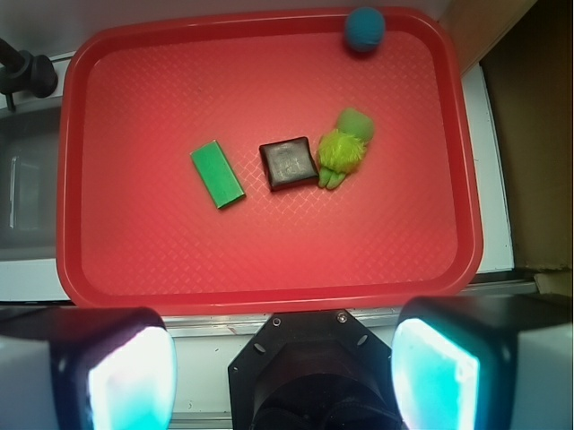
Prompt: What distance separates the spot at (285, 227) from the camera?
Response: Close to 289 mm.

Prompt: Please give distance of the ball at pixel (365, 29) from the tray at pixel (134, 90).
Response: Roughly 245 mm.

Prompt: How far is the ball at pixel (365, 29) from where the picture was taken?
Response: 284 mm from the camera.

Prompt: Depth of the tray at pixel (134, 90) from the viewer?
Response: The camera is 302 mm from the tray at pixel (134, 90).

Prompt: How far does the spot at (397, 72) sit from the spot at (392, 15)?
Response: That's roughly 59 mm.

Prompt: Checking: how far is the spot at (285, 247) from my camera right now?
Response: Its depth is about 287 mm.

Prompt: Camera distance of the spot at (397, 72)?
Response: I'd estimate 305 mm.

